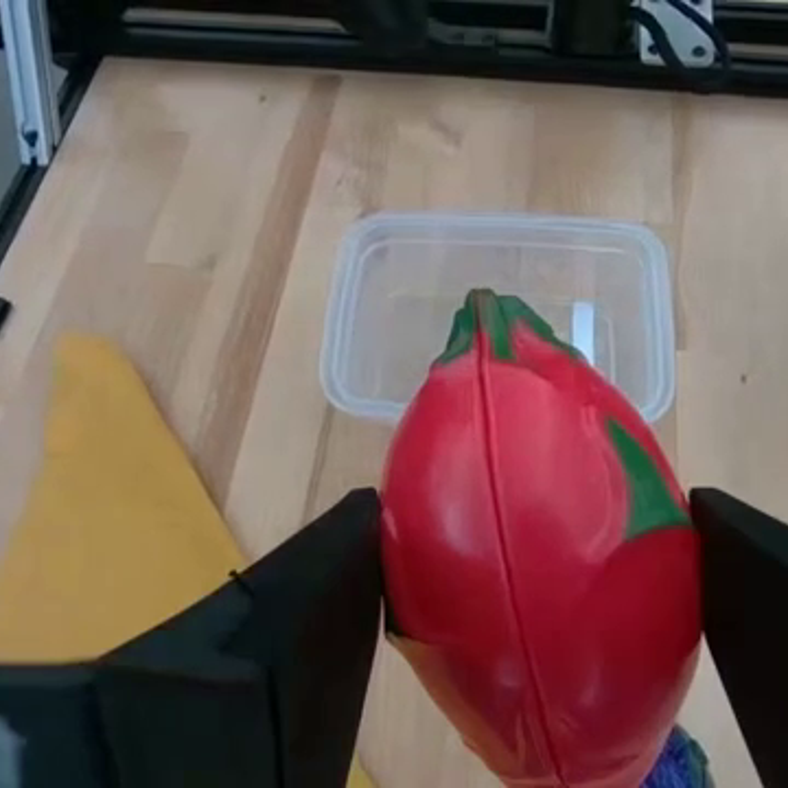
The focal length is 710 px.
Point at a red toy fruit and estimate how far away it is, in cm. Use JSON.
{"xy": [539, 537], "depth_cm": 8.4}
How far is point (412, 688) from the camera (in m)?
0.328
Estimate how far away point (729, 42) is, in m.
0.495
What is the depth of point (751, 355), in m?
0.400
